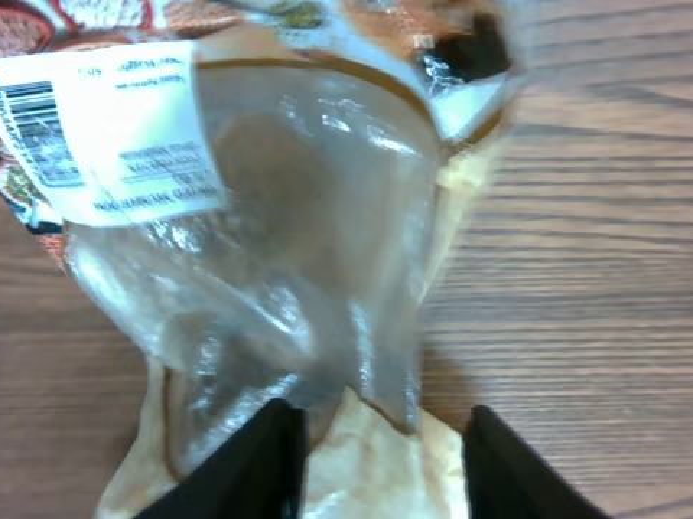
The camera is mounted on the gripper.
How far does the camera sit from point [314, 182]? I need it in cm.
11.4 cm
How far into the scene is point [280, 453], counting from the camera? I need it in cm.
8.6 cm
i need the depth for point [488, 309]
I need it in cm.
17.1 cm
Is point [358, 56] in excess of 4 cm from the lens?
Yes
what is distance of point [358, 51] to the camera
I need it in cm.
10.2 cm
Of point [52, 103] and point [651, 297], which one is farther from the camera?
Point [651, 297]
Please give distance of point [280, 453] from point [358, 56]. I need it in cm.
8.3 cm
